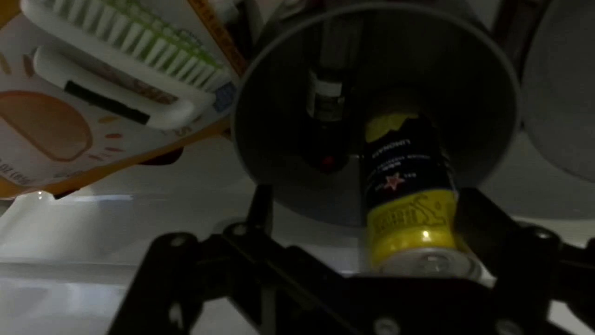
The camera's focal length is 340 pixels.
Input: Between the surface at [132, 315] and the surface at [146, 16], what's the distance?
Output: Approximately 6.6 in.
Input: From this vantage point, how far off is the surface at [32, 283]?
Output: Estimated at 10.7 in.
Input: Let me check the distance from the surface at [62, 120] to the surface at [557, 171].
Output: roughly 15.1 in
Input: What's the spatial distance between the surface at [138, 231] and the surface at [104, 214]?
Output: That's roughly 1.8 in.
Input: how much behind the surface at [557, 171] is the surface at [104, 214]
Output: 2.1 in behind.
